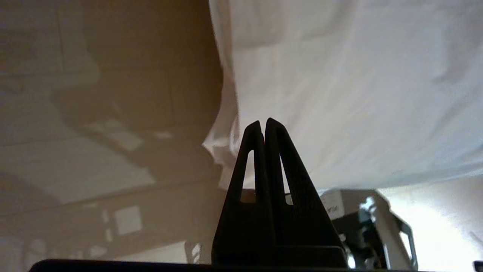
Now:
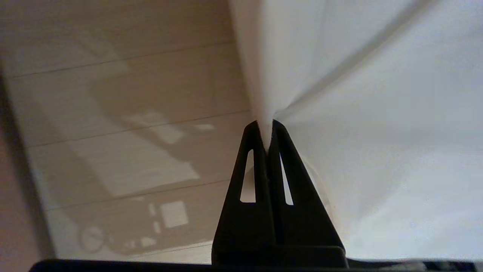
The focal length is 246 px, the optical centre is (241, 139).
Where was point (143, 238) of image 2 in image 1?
[93, 247]
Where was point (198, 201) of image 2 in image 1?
[153, 205]
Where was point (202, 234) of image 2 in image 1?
[157, 239]
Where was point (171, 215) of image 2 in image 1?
[125, 222]
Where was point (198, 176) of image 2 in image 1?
[154, 181]
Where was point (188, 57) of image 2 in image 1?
[150, 74]
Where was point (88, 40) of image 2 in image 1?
[57, 52]
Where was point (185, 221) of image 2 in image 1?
[140, 227]
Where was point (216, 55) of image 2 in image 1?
[175, 74]
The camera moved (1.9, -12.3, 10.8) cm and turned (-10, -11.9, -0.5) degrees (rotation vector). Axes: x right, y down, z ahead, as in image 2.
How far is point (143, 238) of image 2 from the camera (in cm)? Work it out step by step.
Match in image 1: (93, 247)
Lens distortion: small
Corrected for the turn = (93, 247) rotated by (10, 11.9, 0.5) degrees = (161, 191)
Shift in y = 191 - 238 = -47 px
Pixels from centre = 191 - 139 = 52 px
Depth = (focal length * move down - pixels from centre * move ahead) / shift = (246 * (-12.3) - 52 * 10.8) / (-47) = (-3025.8 - 561.6) / (-47) = -3587.4 / (-47) = 76.3 cm
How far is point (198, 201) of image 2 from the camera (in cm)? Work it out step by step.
Match in image 1: (153, 205)
Lens distortion: small
Corrected for the turn = (153, 205) rotated by (10, 11.9, 0.5) degrees = (209, 158)
Shift in y = 158 - 201 = -43 px
Pixels from centre = 158 - 139 = 19 px
Depth = (focal length * move down - pixels from centre * move ahead) / shift = (246 * (-12.3) - 19 * 10.8) / (-43) = (-3025.8 - 205.2) / (-43) = -3231 / (-43) = 75.1 cm
